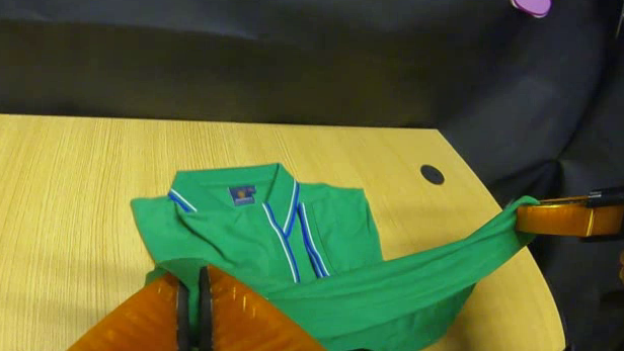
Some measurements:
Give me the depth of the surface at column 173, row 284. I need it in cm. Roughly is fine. Roughly 12 cm from the viewpoint.
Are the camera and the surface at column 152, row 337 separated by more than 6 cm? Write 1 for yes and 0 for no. 1
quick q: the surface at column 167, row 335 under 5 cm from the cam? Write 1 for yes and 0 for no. 0
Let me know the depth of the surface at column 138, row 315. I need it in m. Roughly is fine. Roughly 0.09 m.
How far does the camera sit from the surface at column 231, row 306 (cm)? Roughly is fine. 11 cm, roughly.
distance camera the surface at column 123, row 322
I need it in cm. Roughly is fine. Roughly 8 cm.
